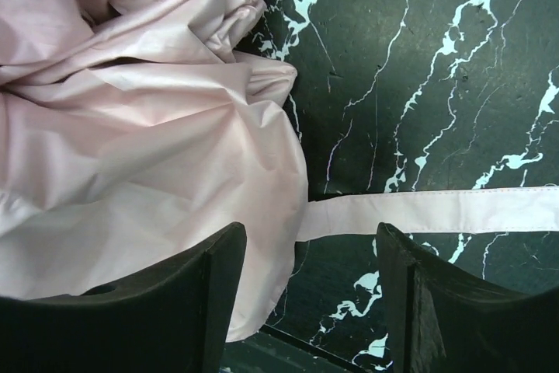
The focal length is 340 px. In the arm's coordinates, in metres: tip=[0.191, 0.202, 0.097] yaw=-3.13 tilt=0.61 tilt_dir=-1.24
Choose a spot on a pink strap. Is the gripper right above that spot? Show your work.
Pink strap: at (463, 210)
Going straight down, the gripper lands at: (340, 179)
Offset right in the image: about 0.082 m
Offset up in the image: about -0.017 m
Image right, in the arm's axes = (cos(yaw), sin(yaw)) = (cos(-3.13), sin(-3.13)) = (-1.000, -0.012)
Image up, in the arm's axes = (-sin(yaw), cos(yaw)) = (0.012, -1.000)
Move = offset right * image right + offset up * image up = 0.082 * (-1.000, -0.012) + (-0.017) * (0.012, -1.000) = (-0.082, 0.016) m
New position = tip + move = (0.191, 0.202) + (-0.082, 0.016) = (0.109, 0.218) m
Distance to move = sqrt((-0.082)^2 + 0.016^2) = 0.084 m
Lined up (within 0.02 m)? 0.084 >= 0.02, so no
